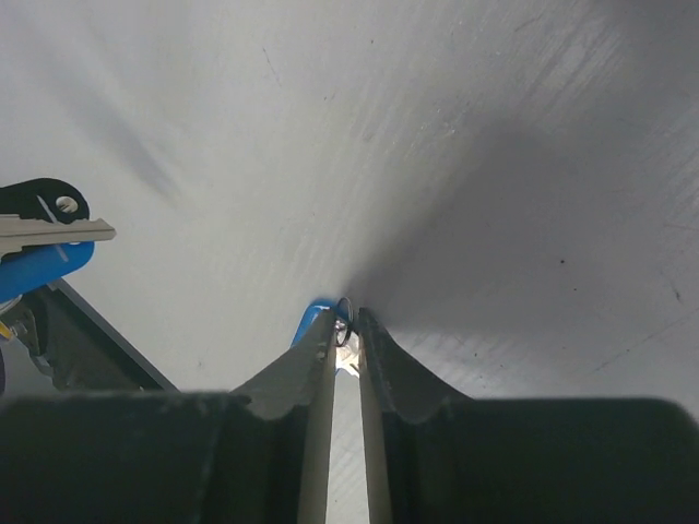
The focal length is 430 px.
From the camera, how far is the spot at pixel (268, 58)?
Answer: Close to 12.8 centimeters.
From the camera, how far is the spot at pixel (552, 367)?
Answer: Close to 12.5 centimeters.
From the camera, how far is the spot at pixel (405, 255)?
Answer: Close to 13.4 centimeters.
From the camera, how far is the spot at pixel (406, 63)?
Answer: Close to 10.8 centimeters.
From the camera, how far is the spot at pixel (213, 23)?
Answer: Close to 13.2 centimeters.
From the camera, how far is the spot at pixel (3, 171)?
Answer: Close to 25.6 centimeters.
